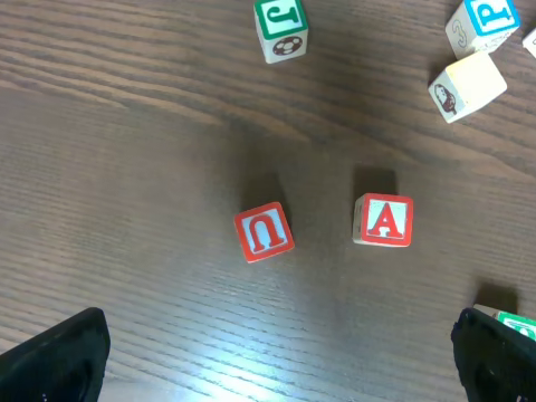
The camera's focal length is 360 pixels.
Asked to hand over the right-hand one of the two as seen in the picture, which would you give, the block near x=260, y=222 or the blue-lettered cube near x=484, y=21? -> the blue-lettered cube
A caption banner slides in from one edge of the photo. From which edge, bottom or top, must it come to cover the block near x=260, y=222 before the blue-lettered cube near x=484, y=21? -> bottom
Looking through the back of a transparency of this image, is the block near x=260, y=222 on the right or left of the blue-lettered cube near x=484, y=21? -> right
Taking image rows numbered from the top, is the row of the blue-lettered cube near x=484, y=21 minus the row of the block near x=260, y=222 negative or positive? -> negative
